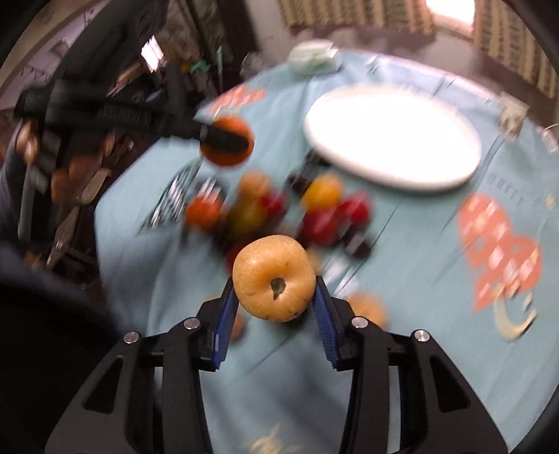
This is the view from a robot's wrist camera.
Quick one: pixel <158, 309> nearer the lens than pixel <333, 105>? Yes
From the camera's point of view, is pixel <190, 152> or pixel <400, 236> farther away? pixel <190, 152>
Estimate how far from the lens pixel <260, 82> is. (in mm) Leave out the unit. 477
Compute the depth of pixel <341, 123> in camera coordinates. (in mm) Leave out the unit. 291
